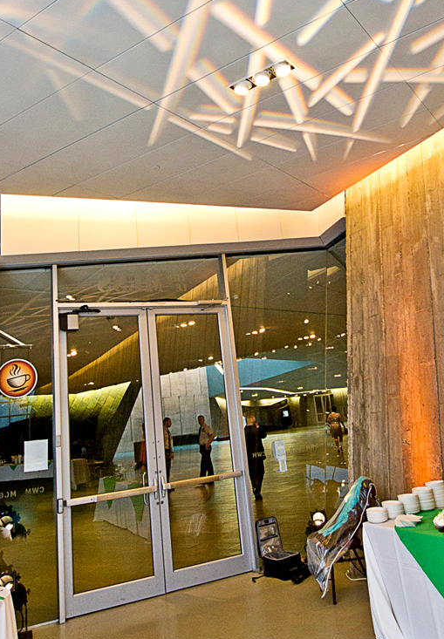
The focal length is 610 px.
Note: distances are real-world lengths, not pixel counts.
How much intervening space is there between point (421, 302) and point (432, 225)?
650 millimetres

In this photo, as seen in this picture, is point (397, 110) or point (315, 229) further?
point (315, 229)

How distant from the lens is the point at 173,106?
3725mm

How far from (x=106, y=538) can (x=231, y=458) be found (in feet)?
4.68

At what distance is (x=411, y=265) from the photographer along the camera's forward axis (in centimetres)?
516

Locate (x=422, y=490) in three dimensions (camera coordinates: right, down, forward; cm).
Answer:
(149, 125, 460)

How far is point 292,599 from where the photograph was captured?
5414 mm

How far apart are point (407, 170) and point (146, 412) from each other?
3.41m

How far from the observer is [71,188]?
190 inches

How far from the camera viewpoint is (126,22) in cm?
288

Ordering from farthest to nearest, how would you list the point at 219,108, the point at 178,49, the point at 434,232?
the point at 434,232 → the point at 219,108 → the point at 178,49

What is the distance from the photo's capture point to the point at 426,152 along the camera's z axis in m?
5.03

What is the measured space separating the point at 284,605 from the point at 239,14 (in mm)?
4545

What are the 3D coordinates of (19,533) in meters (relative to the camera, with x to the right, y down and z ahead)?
(-1.78, 1.87, 5.73)

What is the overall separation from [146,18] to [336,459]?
187 inches

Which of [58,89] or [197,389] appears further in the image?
[197,389]

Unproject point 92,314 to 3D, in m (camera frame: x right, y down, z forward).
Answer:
(-1.28, -0.07, 6.23)

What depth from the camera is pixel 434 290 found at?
4911 millimetres

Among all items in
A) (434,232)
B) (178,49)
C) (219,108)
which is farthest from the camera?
(434,232)

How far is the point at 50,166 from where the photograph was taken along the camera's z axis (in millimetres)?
4373

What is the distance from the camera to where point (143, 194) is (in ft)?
16.8

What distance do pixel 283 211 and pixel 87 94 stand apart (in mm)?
3495

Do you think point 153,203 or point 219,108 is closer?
point 219,108
